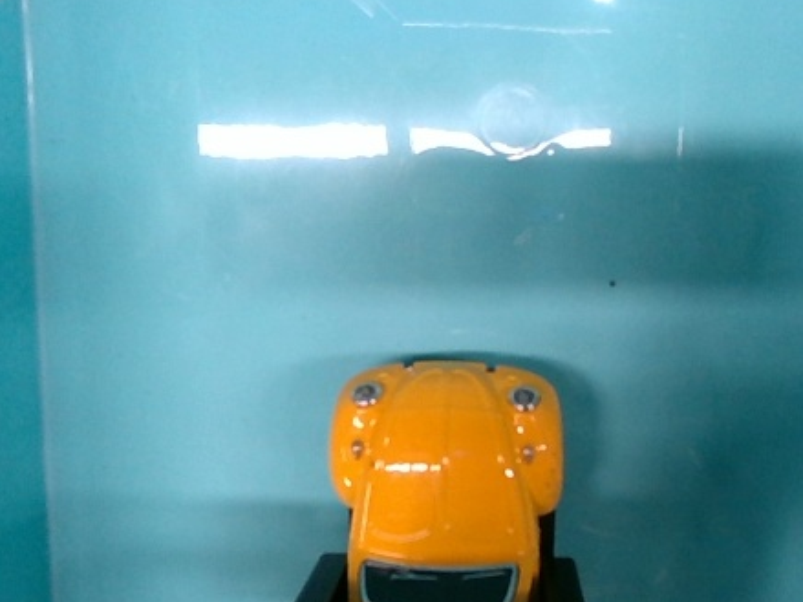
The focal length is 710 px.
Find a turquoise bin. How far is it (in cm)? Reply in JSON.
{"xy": [723, 171], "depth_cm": 15.5}
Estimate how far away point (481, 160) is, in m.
0.158
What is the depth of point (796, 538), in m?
0.173
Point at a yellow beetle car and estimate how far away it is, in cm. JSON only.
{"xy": [445, 447], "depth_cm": 13.7}
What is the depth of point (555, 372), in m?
0.167
